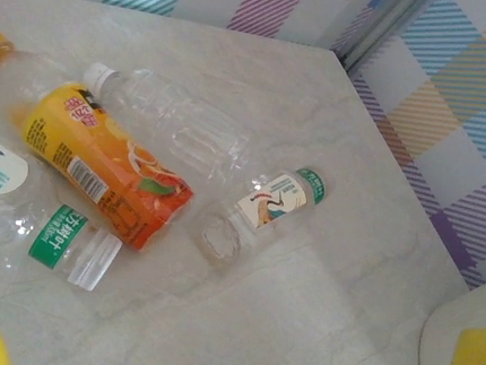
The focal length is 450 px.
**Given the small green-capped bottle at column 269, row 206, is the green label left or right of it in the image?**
Left.

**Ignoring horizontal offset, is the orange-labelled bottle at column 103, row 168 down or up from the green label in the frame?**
Up.

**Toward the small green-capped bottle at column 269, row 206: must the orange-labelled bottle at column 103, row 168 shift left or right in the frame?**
Right.

